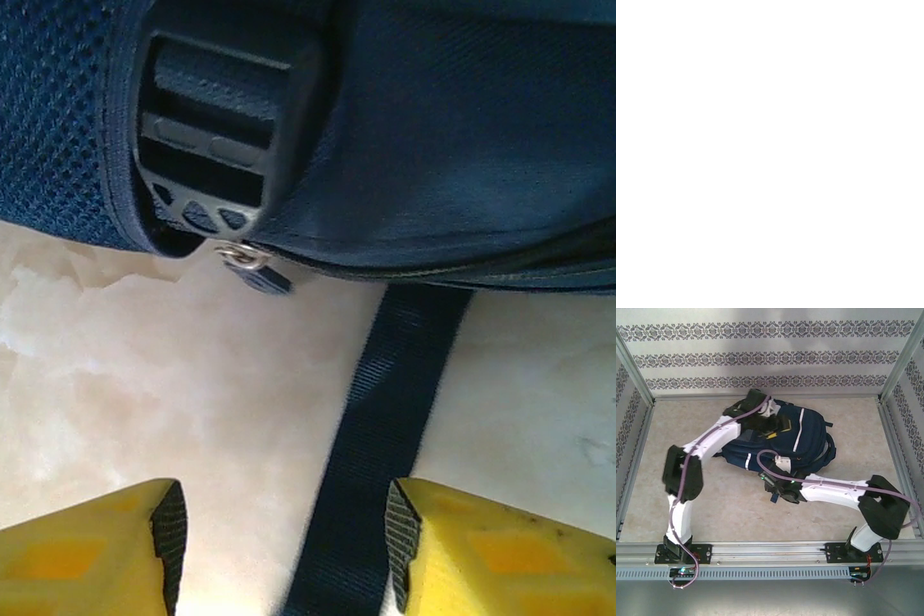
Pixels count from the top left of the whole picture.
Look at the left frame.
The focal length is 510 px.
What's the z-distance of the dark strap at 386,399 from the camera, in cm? 15 cm.
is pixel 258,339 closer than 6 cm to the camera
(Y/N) N.
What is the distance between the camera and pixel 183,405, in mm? 161 mm.
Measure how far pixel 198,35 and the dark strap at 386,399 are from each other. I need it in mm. 109 mm.
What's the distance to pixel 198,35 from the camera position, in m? 0.08 m.
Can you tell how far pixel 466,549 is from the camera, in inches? 3 in.
